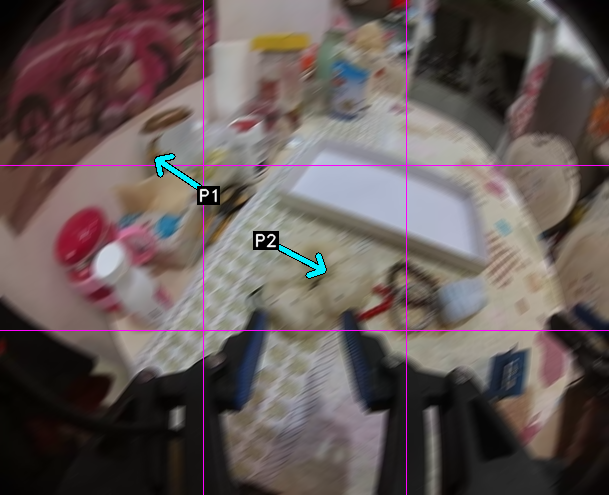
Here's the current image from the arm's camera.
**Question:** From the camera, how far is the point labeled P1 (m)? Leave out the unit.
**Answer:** 0.282

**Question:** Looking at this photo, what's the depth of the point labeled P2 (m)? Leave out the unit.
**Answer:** 0.244

